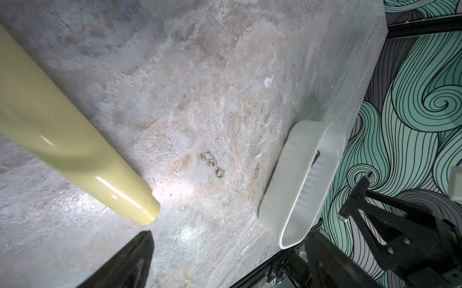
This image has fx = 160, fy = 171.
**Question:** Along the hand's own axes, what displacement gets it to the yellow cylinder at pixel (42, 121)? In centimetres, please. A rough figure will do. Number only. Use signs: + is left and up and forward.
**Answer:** 10, 6, 2

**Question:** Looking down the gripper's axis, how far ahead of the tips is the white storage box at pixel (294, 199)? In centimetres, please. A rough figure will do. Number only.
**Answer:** 14

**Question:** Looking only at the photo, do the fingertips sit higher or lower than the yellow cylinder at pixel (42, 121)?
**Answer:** Lower

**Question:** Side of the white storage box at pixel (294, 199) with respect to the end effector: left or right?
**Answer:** right

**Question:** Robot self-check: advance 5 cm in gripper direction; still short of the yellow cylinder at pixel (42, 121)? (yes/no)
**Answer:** No

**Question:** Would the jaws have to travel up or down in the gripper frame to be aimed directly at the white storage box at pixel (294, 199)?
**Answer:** down

